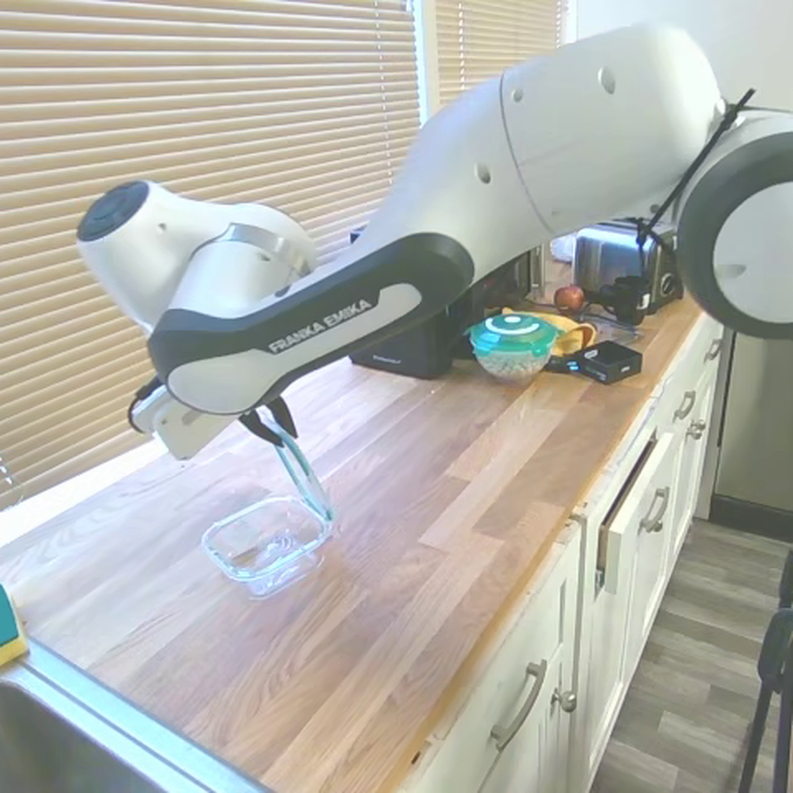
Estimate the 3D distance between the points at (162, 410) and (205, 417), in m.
0.049
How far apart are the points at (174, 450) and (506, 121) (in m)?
0.462
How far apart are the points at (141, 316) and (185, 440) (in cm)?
15.5
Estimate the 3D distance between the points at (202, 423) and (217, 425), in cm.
1.8
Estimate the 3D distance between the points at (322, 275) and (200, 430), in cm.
31.6
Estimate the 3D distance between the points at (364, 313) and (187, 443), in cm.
33.3
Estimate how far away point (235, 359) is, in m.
0.455
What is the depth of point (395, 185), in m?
0.412
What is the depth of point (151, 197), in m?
0.501
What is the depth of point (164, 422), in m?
0.628
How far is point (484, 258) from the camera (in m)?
0.418
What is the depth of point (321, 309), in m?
0.422
